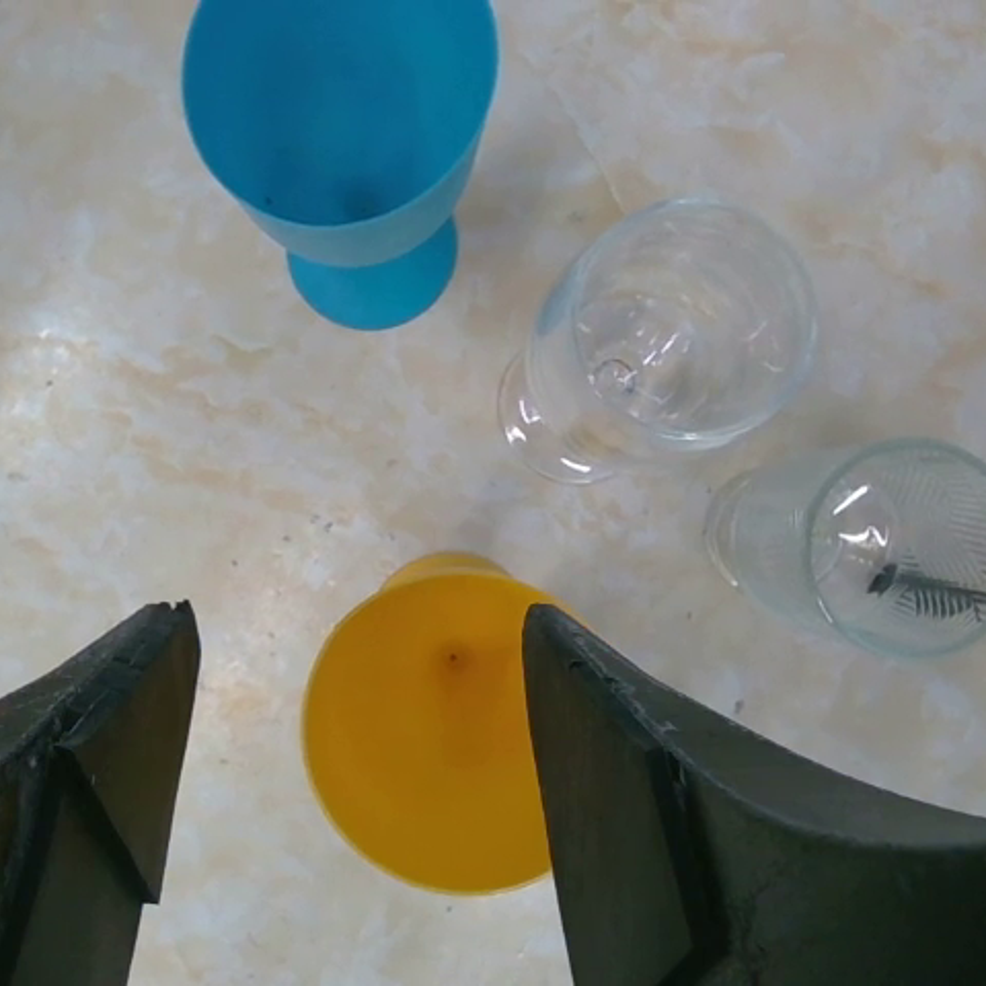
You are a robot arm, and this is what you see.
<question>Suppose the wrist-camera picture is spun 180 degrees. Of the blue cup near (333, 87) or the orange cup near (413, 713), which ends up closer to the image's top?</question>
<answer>The orange cup</answer>
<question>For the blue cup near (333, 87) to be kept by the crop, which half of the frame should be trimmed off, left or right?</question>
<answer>Right</answer>
